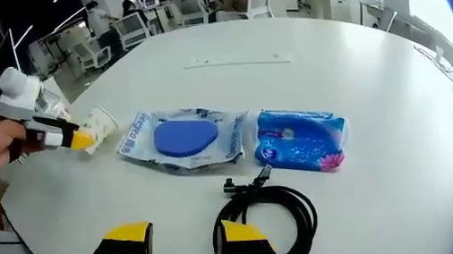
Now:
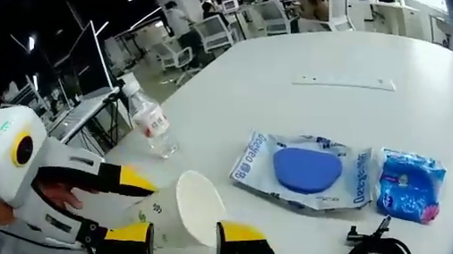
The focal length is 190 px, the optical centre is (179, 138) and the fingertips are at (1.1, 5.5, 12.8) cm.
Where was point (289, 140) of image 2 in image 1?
[169, 115]
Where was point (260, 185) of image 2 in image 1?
[140, 155]
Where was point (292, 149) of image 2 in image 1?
[171, 122]
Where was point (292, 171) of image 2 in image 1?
[169, 140]
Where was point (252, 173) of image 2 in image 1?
[136, 147]
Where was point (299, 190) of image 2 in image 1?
[176, 154]
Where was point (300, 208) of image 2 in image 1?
[176, 170]
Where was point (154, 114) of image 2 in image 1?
[56, 109]
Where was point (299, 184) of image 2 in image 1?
[175, 150]
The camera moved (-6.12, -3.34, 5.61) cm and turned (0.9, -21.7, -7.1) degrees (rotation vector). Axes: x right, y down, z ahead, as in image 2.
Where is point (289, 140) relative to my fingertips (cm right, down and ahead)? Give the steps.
Same point in image 1: (169, 115)
Lens distortion: too large to triangulate
Depth by eye ≈ 26.8 cm
Right of the camera ≈ 17.7 cm
Down from the camera ≈ 0.3 cm
Offset = (right, down, depth) − fingertips = (17.7, 0.3, 26.8) − (1.1, 5.5, 12.8) = (16.6, -5.2, 14.0) cm
Is that point where the fingertips would close? no
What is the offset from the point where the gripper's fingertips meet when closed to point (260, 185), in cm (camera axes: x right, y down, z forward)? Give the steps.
Same point in image 1: (140, 155)
Lens distortion: too large to triangulate
Depth by eye ≈ 23.6 cm
Right of the camera ≈ 11.0 cm
Down from the camera ≈ 6.4 cm
Offset = (right, down, depth) − fingertips = (11.0, 6.4, 23.6) − (1.1, 5.5, 12.8) = (9.9, 0.9, 10.8) cm
Is that point where the fingertips would close? no
